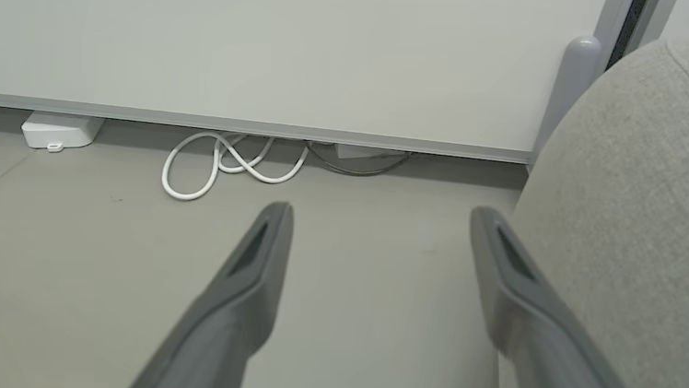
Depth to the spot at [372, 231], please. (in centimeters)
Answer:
Looks like 59.2 cm.
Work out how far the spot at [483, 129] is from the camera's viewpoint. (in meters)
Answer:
Looks like 0.593 m.
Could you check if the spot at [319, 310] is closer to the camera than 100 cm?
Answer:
yes
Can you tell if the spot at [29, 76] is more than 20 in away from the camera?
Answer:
yes
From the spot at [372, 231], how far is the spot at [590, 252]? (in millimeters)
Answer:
approx 401 mm
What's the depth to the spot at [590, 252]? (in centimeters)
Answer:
20.0 cm or so.
